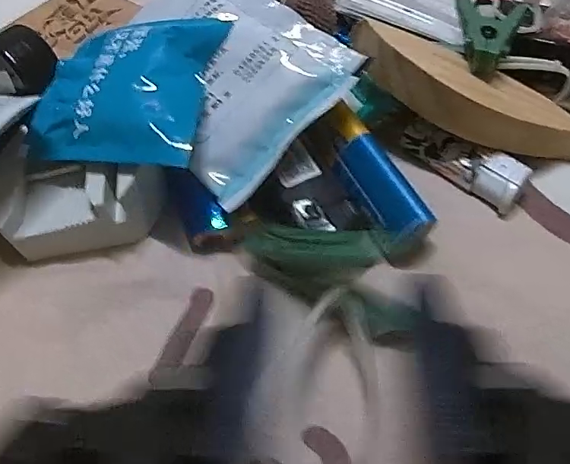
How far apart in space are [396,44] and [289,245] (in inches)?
2.87

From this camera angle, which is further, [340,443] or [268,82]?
[268,82]

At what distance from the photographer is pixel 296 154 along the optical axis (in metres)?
0.152

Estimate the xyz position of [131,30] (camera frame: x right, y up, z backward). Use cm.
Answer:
(-5.6, 6.9, -14.8)

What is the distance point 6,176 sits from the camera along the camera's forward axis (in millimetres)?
136

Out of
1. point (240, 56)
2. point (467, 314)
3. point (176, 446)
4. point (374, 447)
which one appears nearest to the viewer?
point (176, 446)

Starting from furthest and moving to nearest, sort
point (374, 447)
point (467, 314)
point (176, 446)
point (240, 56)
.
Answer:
point (240, 56) > point (467, 314) > point (374, 447) > point (176, 446)

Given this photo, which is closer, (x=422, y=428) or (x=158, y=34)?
(x=422, y=428)

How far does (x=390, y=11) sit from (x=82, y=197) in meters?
0.132

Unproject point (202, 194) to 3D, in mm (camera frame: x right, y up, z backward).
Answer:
(-26, 11, -145)

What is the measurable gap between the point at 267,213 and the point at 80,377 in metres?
0.076

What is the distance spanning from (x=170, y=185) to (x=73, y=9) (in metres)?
0.127

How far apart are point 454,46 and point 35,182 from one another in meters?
0.154

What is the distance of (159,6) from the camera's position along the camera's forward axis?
0.550 feet

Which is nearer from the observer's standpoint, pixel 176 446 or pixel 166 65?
pixel 176 446

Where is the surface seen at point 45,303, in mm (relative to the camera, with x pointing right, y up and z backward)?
(-74, -24, -131)

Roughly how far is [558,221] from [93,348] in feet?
0.506

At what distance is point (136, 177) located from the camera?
131 mm

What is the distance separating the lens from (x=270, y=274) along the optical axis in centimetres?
14.1

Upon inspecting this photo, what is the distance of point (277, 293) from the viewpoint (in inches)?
5.38

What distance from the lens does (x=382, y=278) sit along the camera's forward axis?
0.138 meters

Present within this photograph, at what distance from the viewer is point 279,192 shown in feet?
0.479

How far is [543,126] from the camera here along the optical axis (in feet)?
0.460
